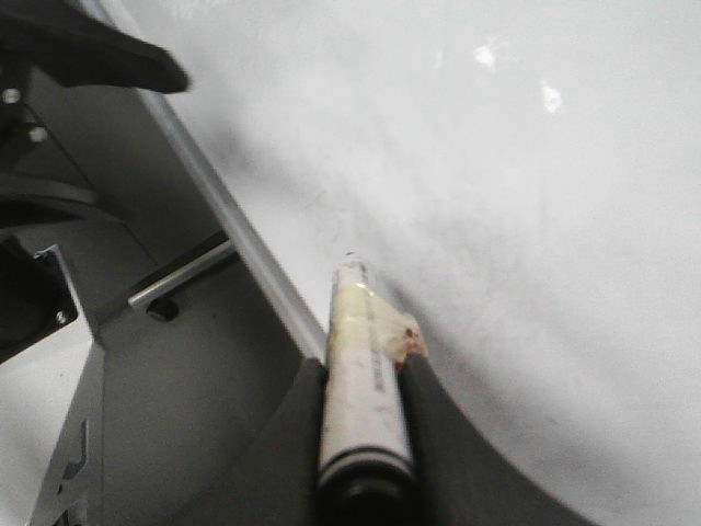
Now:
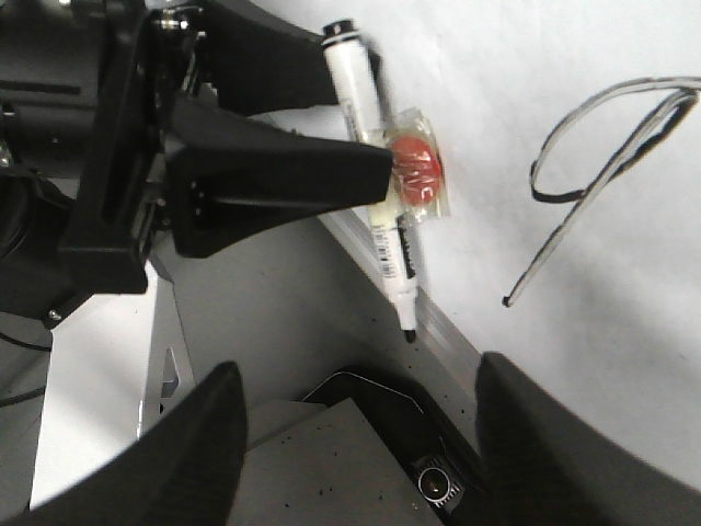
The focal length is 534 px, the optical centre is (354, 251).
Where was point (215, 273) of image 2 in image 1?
[141, 371]
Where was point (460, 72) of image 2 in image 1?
[399, 178]
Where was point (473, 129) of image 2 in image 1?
[405, 224]
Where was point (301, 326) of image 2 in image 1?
[223, 438]
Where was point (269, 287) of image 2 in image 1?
[197, 392]
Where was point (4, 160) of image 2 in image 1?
moved
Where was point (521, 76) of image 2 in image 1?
[445, 185]
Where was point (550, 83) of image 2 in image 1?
[465, 193]
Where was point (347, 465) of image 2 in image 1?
out of view
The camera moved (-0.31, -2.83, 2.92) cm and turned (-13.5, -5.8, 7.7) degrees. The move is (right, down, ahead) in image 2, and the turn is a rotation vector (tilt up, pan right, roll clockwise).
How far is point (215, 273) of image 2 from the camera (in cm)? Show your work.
In image 1: (141, 371)
Lens distortion: small
Without the rotation = (141, 371) rotated by (13.5, 5.8, -7.7) degrees = (215, 264)
Shift in y = 264 - 273 = -9 px, too small to triangulate
Estimated depth ≈ 140.5 cm
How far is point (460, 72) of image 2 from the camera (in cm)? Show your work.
In image 1: (399, 178)
Lens distortion: small
Without the rotation = (399, 178) rotated by (13.5, 5.8, -7.7) degrees = (439, 31)
Shift in y = 31 - 72 = -41 px
Pixels from centre = 31 - 251 = -220 px
Depth = (focal length · move down - pixels from centre · move ahead) / shift = (534 · (-2.83) - (-220) · 2.92) / (-41) = (-1511.22 - (-642.4)) / (-41) = -868.82 / (-41) = 21.2 cm
